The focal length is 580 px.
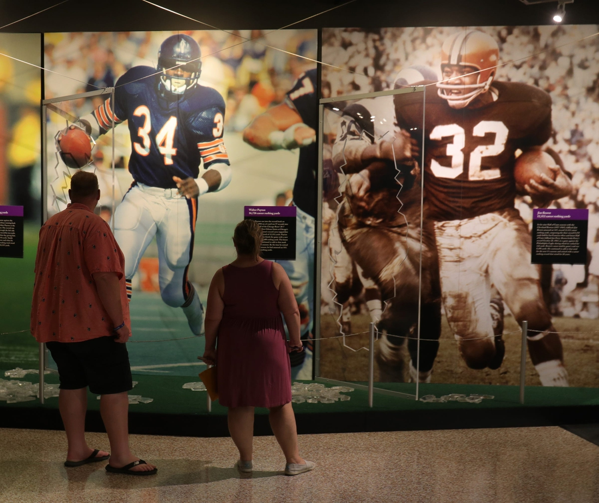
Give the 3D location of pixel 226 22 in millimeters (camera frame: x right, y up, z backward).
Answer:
(-693, 2173, -5508)

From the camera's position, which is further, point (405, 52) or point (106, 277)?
point (405, 52)

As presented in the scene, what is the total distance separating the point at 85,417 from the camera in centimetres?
377

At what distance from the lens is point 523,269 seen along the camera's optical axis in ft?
18.0

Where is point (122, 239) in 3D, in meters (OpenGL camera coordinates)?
(-1.69, 0.11, -5.57)

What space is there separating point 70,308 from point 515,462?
9.34 ft

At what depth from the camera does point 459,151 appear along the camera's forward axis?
5.50 metres

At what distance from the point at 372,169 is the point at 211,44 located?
79.5 inches

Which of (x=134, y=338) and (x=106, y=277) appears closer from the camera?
(x=106, y=277)

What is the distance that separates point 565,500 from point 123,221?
4.30 m

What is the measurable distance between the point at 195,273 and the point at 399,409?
2282 millimetres

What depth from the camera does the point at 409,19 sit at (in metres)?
5.48

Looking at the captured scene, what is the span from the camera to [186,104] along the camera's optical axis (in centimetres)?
542

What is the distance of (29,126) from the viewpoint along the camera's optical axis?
18.7ft

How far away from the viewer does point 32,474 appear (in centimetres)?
336

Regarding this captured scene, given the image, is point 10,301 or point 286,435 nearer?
point 286,435

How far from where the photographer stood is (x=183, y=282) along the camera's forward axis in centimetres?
554

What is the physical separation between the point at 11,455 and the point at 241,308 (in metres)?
1.83

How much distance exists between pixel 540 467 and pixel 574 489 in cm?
34

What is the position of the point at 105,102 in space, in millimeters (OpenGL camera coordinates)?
(-1671, 1291, -5023)

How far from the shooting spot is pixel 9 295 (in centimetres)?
567
